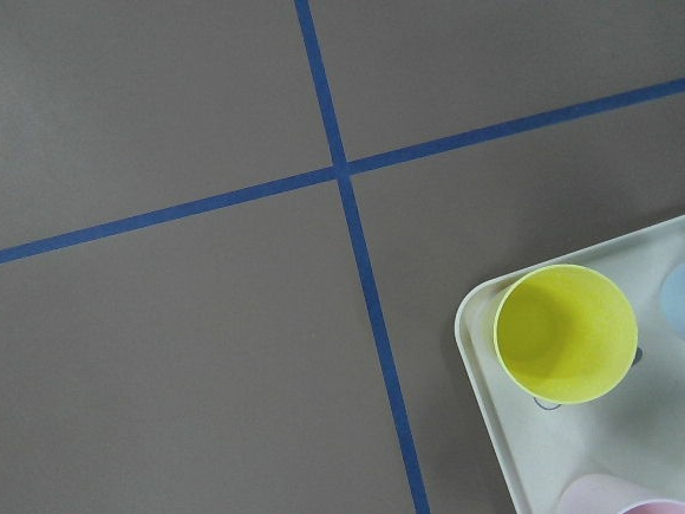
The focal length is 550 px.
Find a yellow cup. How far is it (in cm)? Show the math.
Pixel: (565, 327)
Edge pixels: (493, 334), (637, 334)
Apparent span = 637 - 493 = 144 px
Real span ≈ 9.5 cm
Depth = focal length · real span / apparent span = 550 · 9.5 / 144 = 36.3 cm
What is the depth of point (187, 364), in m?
0.41
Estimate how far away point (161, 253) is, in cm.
41.2
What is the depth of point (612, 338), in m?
0.32
